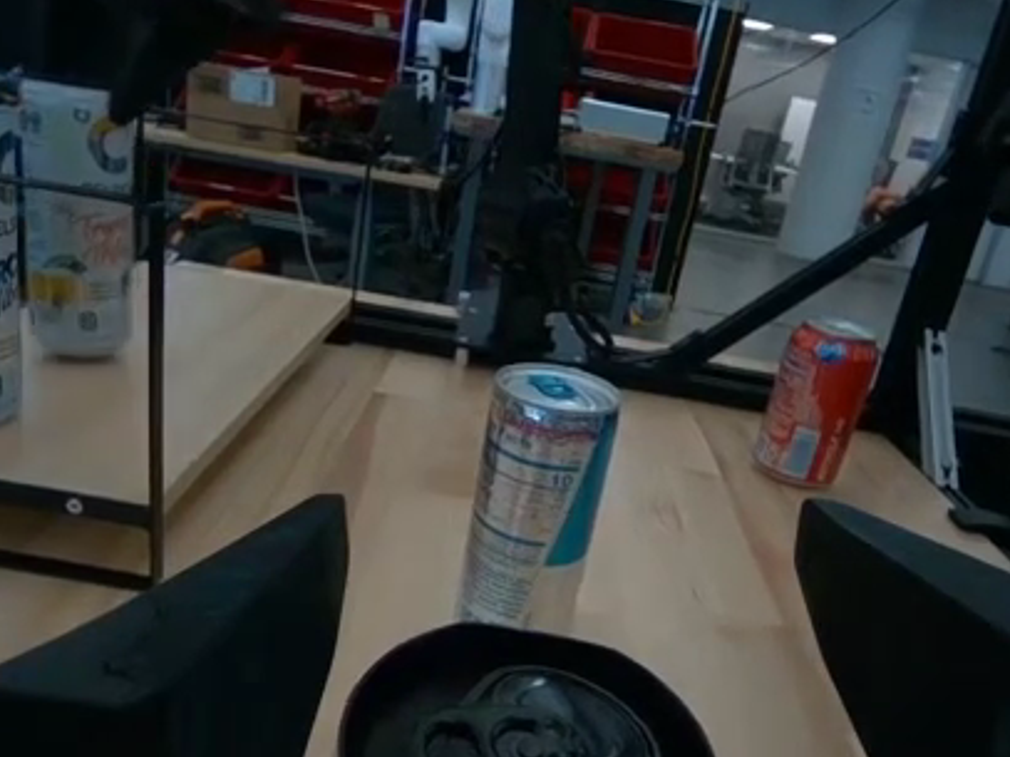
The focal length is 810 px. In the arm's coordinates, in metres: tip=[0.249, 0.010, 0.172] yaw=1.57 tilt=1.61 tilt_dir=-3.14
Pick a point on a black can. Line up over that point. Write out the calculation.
Black can: pixel (517, 740)
Going straight down, the gripper lands at: (551, 722)
Error right in the image: about -0.005 m
Error up in the image: about -0.003 m
Image right, in the arm's axes = (cos(yaw), sin(yaw)) = (cos(1.57), sin(1.57)) = (0.001, 1.000)
Image up, in the arm's axes = (-sin(yaw), cos(yaw)) = (-1.000, 0.001)
Move = error right * image right + error up * image up = -0.005 * (0.001, 1.000) + (-0.003) * (-1.000, 0.001) = (0.003, -0.005) m
Goal = tip + move = (0.249, 0.010) + (0.003, -0.005) = (0.252, 0.005) m
Length of the move = sqrt(0.003^2 + (-0.005)^2) = 0.006 m
Lined up already (within 0.02 m)? 0.006 < 0.02, so yes
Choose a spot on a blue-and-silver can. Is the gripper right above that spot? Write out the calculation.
Blue-and-silver can: pixel (554, 405)
Going straight down, the gripper lands at: (551, 722)
Error right in the image: about 0.011 m
Error up in the image: about 0.195 m
Image right, in the arm's axes = (cos(yaw), sin(yaw)) = (cos(1.57), sin(1.57)) = (0.001, 1.000)
Image up, in the arm's axes = (-sin(yaw), cos(yaw)) = (-1.000, 0.001)
Move = error right * image right + error up * image up = 0.011 * (0.001, 1.000) + 0.195 * (-1.000, 0.001) = (-0.195, 0.011) m
Goal = tip + move = (0.249, 0.010) + (-0.195, 0.011) = (0.054, 0.021) m
Length of the move = sqrt((-0.195)^2 + 0.011^2) = 0.195 m
Lined up (within 0.02 m)? 0.195 >= 0.02, so no
